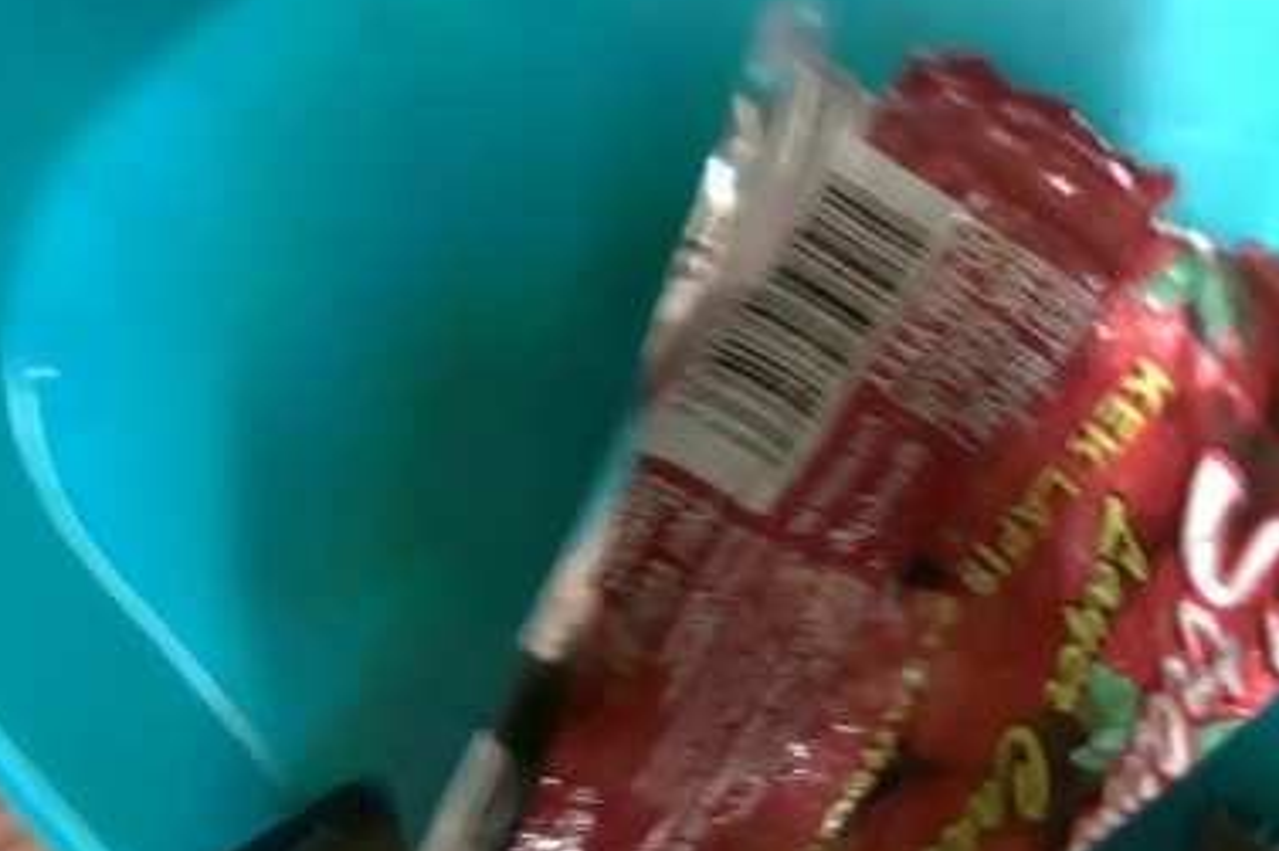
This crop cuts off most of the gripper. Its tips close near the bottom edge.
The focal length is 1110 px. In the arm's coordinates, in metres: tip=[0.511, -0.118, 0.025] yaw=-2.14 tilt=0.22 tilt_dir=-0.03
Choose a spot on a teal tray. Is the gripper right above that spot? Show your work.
Teal tray: pixel (154, 347)
Spot straight below the gripper: (793, 814)
Error right in the picture ≈ -0.071 m
Error up in the picture ≈ 0.037 m
Picture right, in the arm's axes = (cos(yaw), sin(yaw)) = (cos(-2.14), sin(-2.14)) = (-0.539, -0.842)
Picture up, in the arm's axes = (-sin(yaw), cos(yaw)) = (0.842, -0.539)
Move = error right × picture right + error up × picture up = -0.071 × (-0.539, -0.842) + 0.037 × (0.842, -0.539) = (0.069, 0.040) m
New position = tip + move = (0.511, -0.118) + (0.069, 0.040) = (0.580, -0.078) m
Length of the move = √(0.069² + 0.040²) = 0.080 m
Lined up (within 0.02 m)? 0.080 ≥ 0.02, so no
